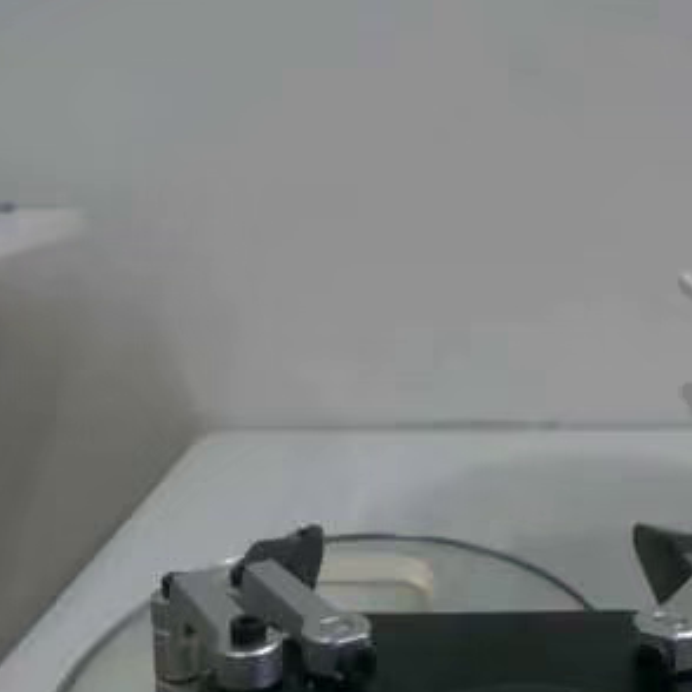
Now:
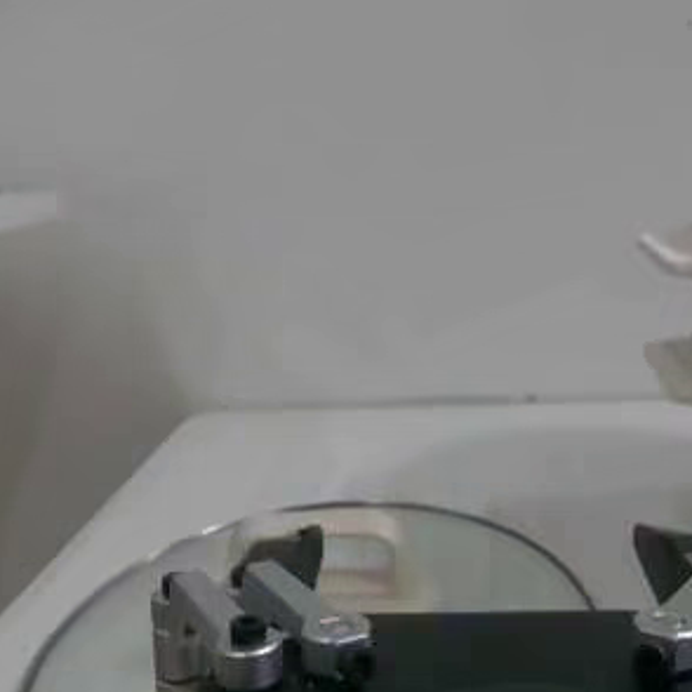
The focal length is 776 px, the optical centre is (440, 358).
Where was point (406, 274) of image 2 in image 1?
[424, 296]
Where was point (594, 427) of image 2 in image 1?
[614, 455]
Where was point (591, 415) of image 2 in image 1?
[611, 442]
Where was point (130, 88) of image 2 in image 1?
[149, 104]
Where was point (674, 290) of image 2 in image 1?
out of view
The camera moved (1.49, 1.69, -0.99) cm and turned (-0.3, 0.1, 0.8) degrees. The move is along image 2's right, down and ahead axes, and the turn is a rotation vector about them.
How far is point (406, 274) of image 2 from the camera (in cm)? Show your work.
In image 1: (424, 296)
Lens distortion: small
Corrected for the turn = (424, 296) rotated by (0.3, -0.1, -0.8) degrees = (422, 292)
Parallax in y = 292 - 274 = 18 px
Pixels from centre = 292 - 358 = -66 px
Depth = (focal length * move down - pixels from centre * move ahead) / parallax = (776 * 1.69 - (-66) * (-0.99)) / 18 = (1311.44 - 65.34) / 18 = 1246.1 / 18 = 69.2 cm
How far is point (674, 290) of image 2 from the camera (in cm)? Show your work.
In image 1: out of view, so can't triangulate
Depth by eye: about 68.9 cm
